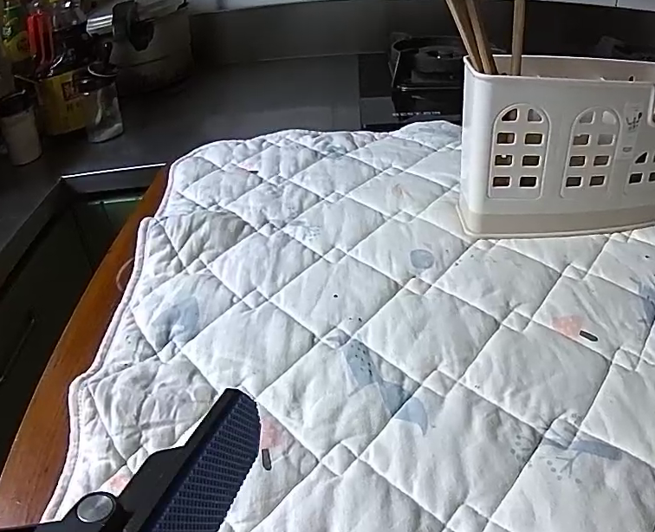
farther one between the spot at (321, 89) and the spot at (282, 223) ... The spot at (321, 89).
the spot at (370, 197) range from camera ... 51 cm.
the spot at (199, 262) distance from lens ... 46 cm.
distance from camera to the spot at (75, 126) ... 80 cm.
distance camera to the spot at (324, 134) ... 65 cm.
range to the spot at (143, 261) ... 46 cm.
